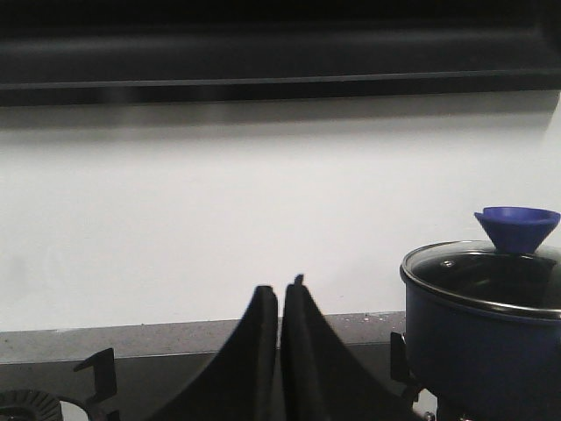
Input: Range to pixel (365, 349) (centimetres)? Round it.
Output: 52 centimetres, roughly.
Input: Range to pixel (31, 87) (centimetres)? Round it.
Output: 51 centimetres, roughly.
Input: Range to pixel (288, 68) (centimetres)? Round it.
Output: 52 centimetres, roughly.
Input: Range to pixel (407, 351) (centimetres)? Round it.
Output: 36 centimetres, roughly.
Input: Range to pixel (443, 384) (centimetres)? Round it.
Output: 32 centimetres, roughly.
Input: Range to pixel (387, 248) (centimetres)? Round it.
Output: 62 centimetres, roughly.
